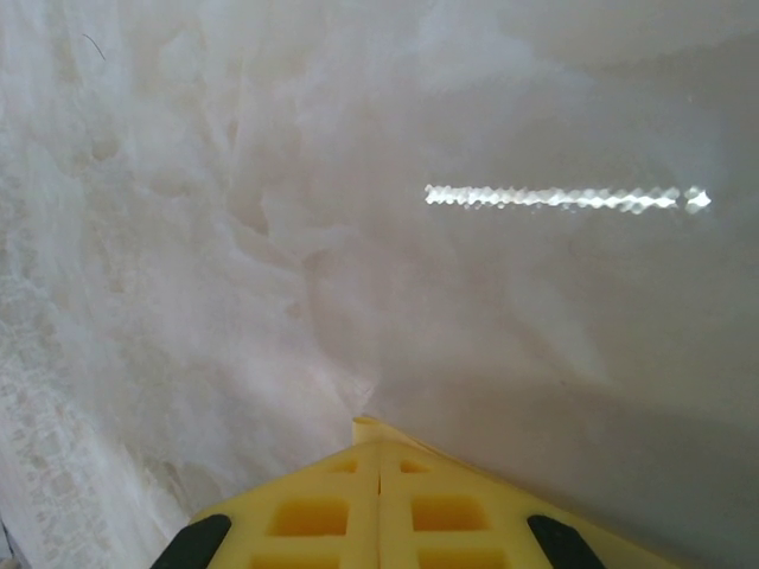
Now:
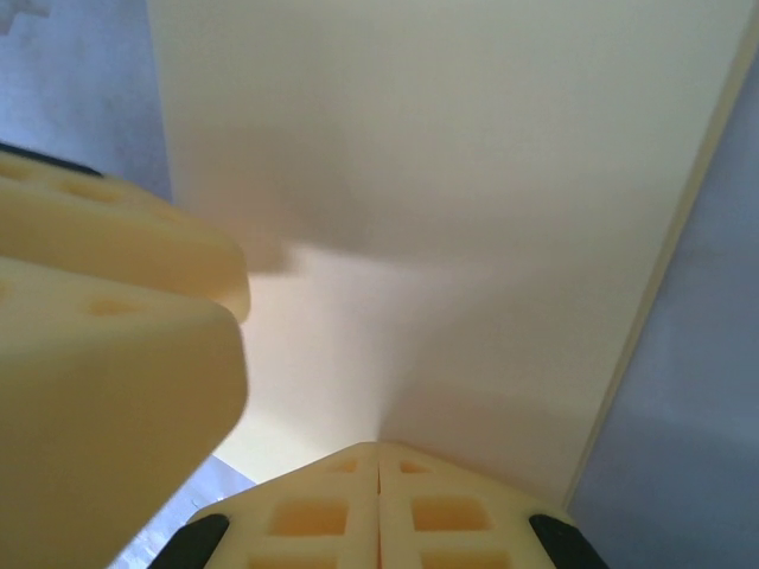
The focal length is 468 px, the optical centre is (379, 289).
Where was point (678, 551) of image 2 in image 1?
out of view
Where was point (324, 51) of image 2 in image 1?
out of view
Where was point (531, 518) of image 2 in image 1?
on the gripper
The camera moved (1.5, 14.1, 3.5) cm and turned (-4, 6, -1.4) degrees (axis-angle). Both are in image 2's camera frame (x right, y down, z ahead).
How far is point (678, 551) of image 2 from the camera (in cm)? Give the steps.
In image 1: out of view, so can't triangulate
Depth ≈ 6.6 cm
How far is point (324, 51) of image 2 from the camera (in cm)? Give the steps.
In image 1: out of view, so can't triangulate
Depth ≈ 7.6 cm
